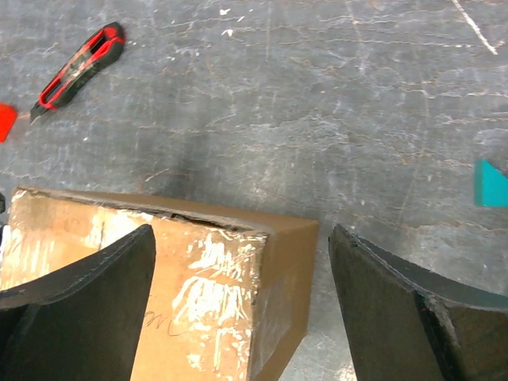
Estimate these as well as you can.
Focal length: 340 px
### my fingertips and the box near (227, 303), less than 3 inches apart? Return a boolean.
true

### Measure the gap from the fingertips to the teal block. A rough figure will do.
~8 inches

### how far sideways is the red-black utility knife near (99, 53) from the tool tip
A rough figure will do.
left by 7 inches

